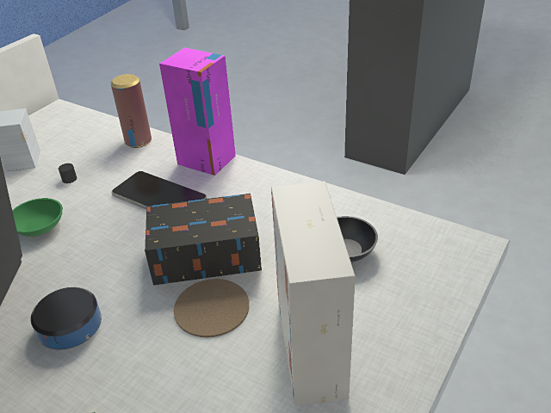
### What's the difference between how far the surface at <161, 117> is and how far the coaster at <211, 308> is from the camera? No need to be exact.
2049 millimeters

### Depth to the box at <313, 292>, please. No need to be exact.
564 millimeters

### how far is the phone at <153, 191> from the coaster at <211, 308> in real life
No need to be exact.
296 millimeters

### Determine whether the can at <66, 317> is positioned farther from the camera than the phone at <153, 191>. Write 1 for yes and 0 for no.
0

